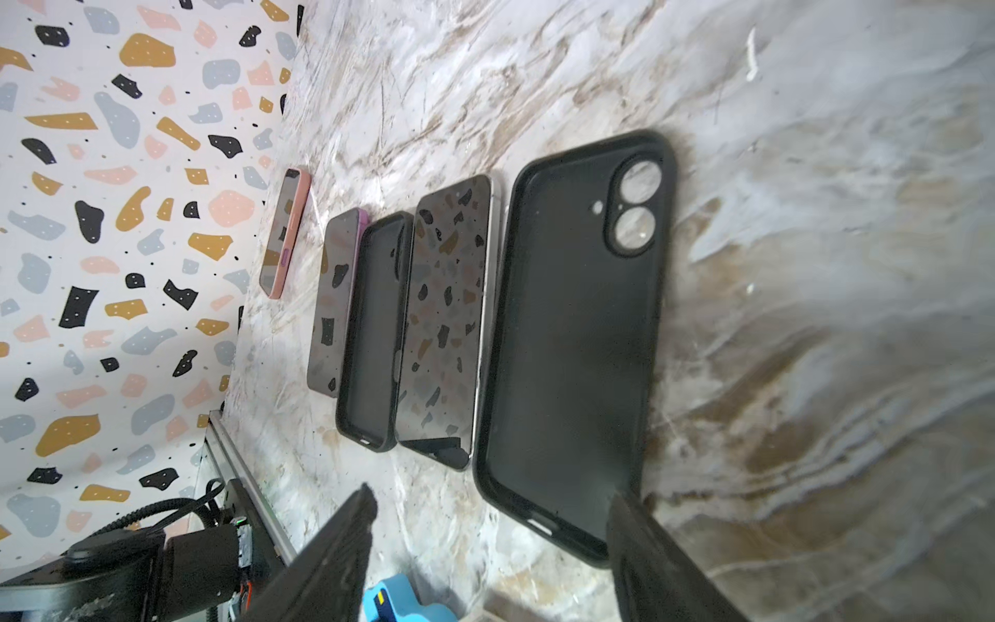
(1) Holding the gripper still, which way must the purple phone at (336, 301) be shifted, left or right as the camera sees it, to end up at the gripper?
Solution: Right.
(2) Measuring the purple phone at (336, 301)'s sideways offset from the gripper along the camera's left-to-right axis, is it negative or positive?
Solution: Negative.
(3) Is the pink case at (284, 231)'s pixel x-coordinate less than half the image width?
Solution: Yes.
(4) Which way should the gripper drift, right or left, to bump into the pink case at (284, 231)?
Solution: Left.
